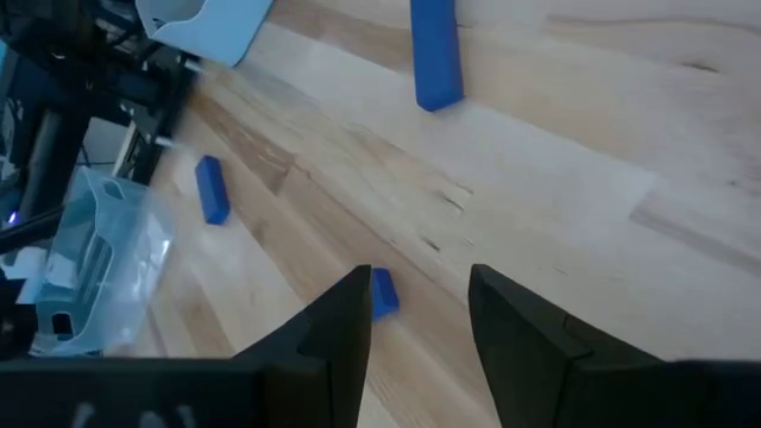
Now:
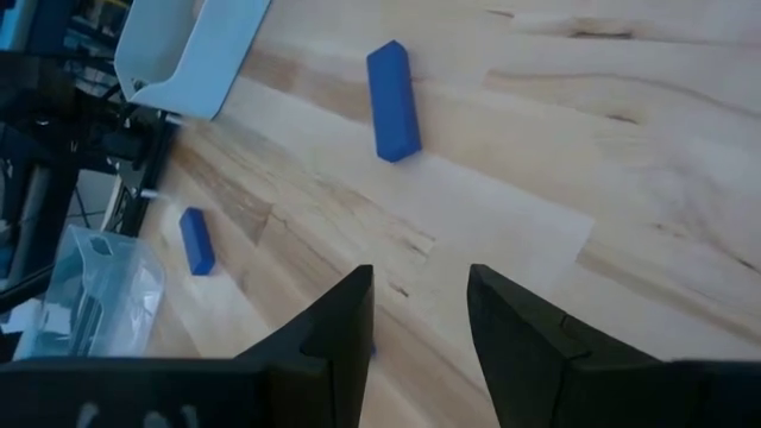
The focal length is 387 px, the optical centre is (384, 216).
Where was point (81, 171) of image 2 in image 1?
[92, 120]
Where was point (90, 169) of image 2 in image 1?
[102, 118]
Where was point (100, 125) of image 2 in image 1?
[117, 66]
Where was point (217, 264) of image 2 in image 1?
[232, 214]
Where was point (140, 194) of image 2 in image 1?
[155, 141]
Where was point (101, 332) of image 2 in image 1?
[109, 278]
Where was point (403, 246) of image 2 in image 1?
[437, 199]
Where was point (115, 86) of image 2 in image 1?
[135, 23]
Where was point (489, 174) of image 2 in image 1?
[539, 125]
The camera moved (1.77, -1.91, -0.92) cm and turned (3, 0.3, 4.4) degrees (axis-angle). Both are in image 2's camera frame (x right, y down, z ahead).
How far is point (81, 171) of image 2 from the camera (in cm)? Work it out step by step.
Match in image 1: (92, 120)
Lens distortion: small
Without the rotation = (92, 120) rotated by (-3, -0.3, -4.4) degrees = (86, 163)
Shift in y = 163 - 171 = -8 px, too small to triangulate
Estimated depth ~ 85.6 cm
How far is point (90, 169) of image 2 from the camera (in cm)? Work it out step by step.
Match in image 1: (102, 118)
Lens distortion: small
Without the rotation = (102, 118) rotated by (-3, -0.3, -4.4) degrees = (96, 161)
Shift in y = 161 - 169 = -8 px, too small to triangulate
Estimated depth ~ 86.0 cm
